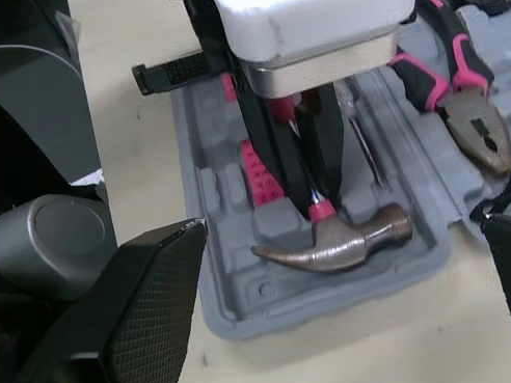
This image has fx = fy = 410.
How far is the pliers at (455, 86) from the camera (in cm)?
23.3
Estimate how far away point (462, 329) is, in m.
0.17
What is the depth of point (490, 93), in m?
0.22
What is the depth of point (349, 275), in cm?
18.9
